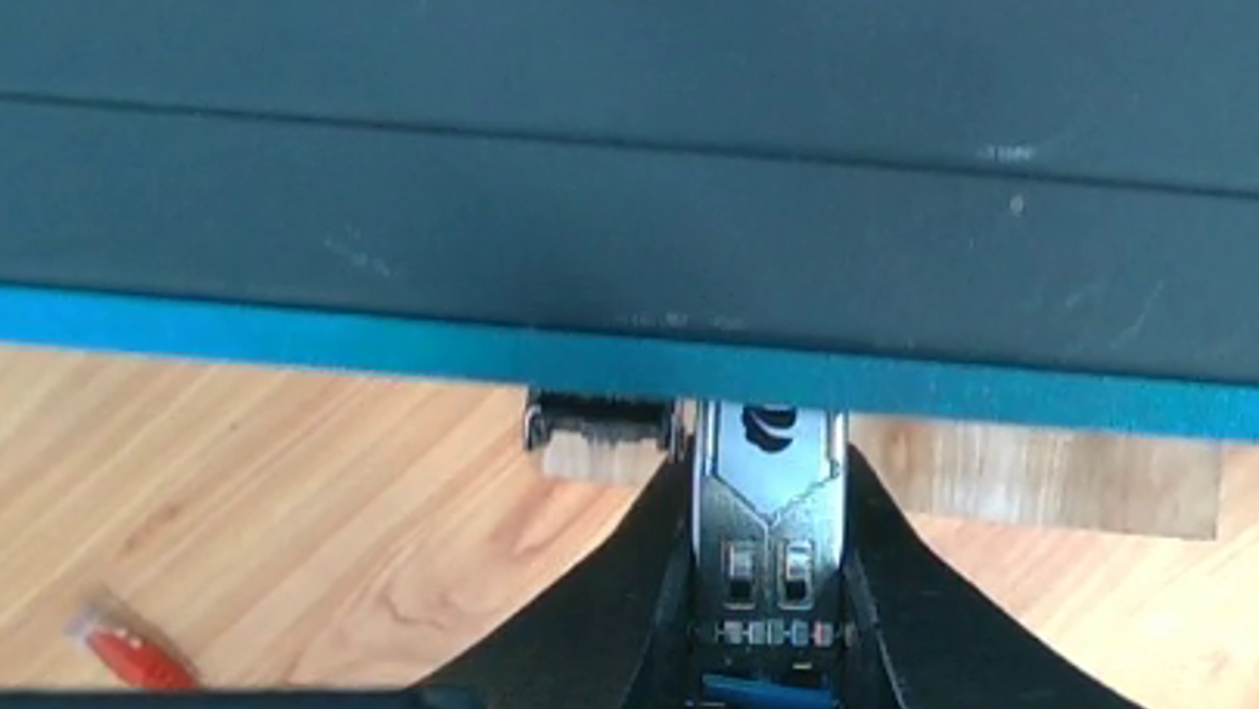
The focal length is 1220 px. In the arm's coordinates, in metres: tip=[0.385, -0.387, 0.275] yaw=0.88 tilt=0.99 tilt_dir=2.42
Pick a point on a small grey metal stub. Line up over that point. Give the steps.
Small grey metal stub: at (769, 495)
Where the gripper would land: (767, 465)
Error right in the picture ≈ -0.002 m
Error up in the picture ≈ -0.003 m
Picture right, in the arm's axes = (cos(yaw), sin(yaw)) = (cos(0.88), sin(0.88)) = (0.637, 0.771)
Picture up, in the arm's axes = (-sin(yaw), cos(yaw)) = (-0.771, 0.637)
Move = error right * picture right + error up * picture up = -0.002 * (0.637, 0.771) + (-0.003) * (-0.771, 0.637) = (0.001, -0.003) m
Target = tip + move = (0.385, -0.387) + (0.001, -0.003) = (0.386, -0.390) m
Distance to move = sqrt(0.001^2 + (-0.003)^2) = 0.003 m
Lined up already (within 0.02 m)? 0.003 < 0.02, so yes
